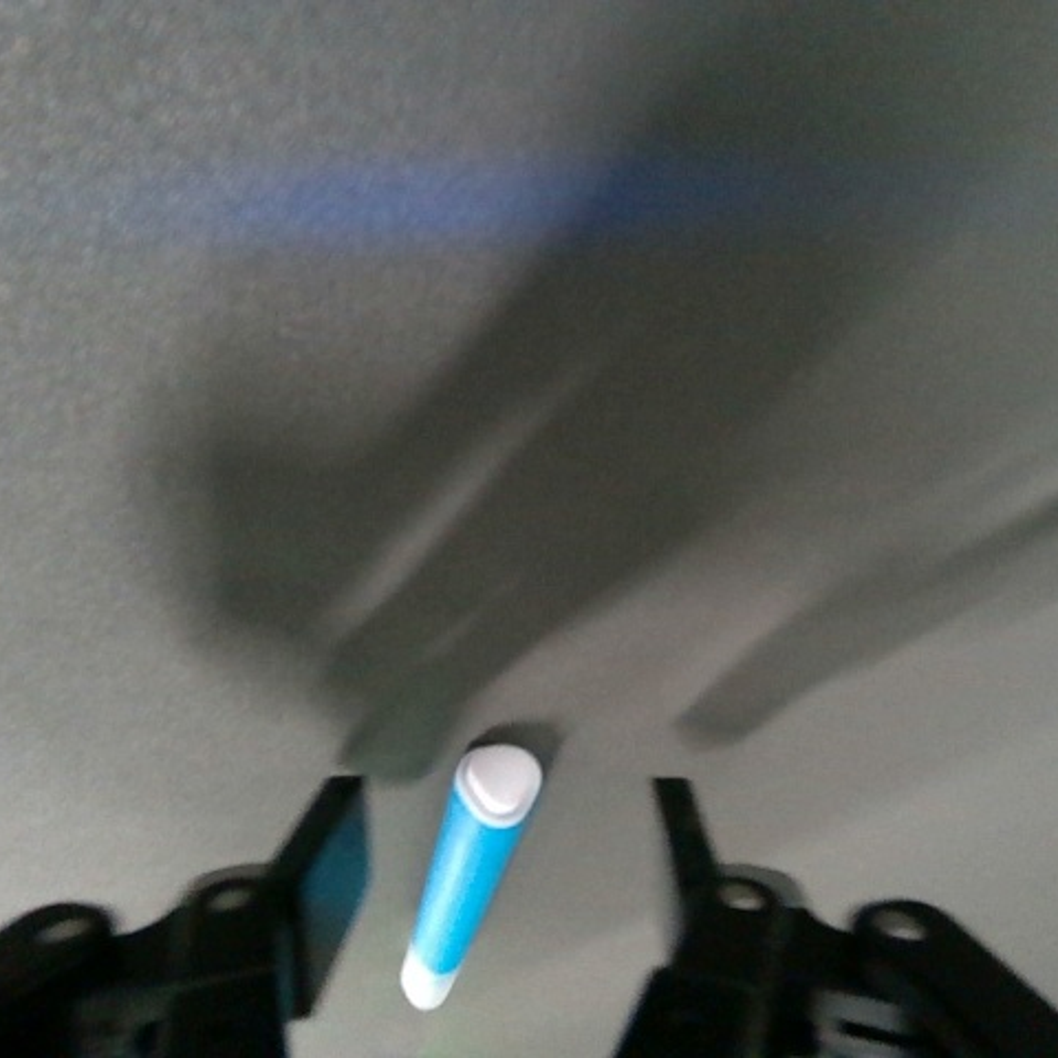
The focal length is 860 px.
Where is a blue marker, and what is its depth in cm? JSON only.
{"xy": [468, 873], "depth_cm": 16.0}
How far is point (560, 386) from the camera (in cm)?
9.3
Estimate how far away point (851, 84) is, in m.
0.072
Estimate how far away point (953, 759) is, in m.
0.181
